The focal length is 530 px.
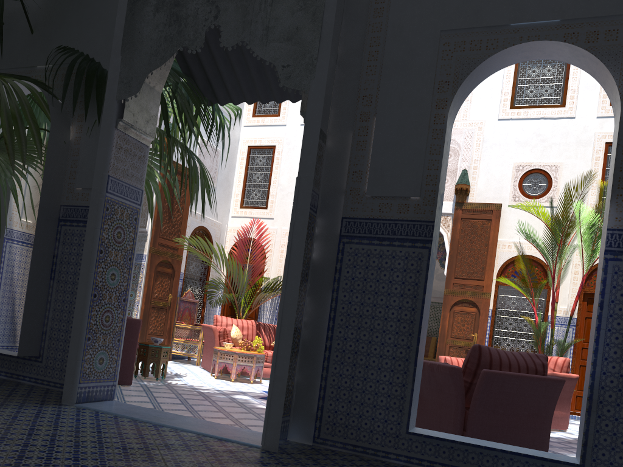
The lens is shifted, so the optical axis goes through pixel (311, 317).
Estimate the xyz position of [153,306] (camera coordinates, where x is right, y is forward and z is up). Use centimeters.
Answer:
(-198, 664, 14)

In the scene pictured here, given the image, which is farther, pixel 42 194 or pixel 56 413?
pixel 42 194

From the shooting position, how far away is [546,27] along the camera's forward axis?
230 centimetres

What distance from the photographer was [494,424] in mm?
2903

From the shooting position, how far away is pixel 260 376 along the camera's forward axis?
246 inches

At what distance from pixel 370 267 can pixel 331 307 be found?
0.87ft

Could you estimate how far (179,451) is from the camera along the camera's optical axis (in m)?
2.11

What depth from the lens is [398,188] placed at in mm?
2478

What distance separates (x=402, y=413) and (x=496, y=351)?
2.86ft

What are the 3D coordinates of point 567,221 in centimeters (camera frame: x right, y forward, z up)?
(279, 582, 106)

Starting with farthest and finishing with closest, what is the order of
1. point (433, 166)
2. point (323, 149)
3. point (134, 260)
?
point (134, 260), point (323, 149), point (433, 166)

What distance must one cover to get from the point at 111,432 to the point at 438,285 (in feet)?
25.2

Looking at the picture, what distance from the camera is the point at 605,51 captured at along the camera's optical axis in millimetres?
2205

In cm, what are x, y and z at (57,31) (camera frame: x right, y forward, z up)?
(-160, 336, 181)

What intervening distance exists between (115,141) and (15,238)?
266 centimetres

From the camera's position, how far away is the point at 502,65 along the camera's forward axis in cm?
232

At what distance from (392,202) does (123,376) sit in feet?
8.83

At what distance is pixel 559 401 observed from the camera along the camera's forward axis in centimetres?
494

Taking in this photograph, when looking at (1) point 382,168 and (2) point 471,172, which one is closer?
(1) point 382,168

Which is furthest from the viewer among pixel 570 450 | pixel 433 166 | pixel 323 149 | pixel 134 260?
pixel 570 450

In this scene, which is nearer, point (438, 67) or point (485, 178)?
point (438, 67)

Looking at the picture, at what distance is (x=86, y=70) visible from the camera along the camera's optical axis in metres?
3.26

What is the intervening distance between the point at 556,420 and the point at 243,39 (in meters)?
4.21
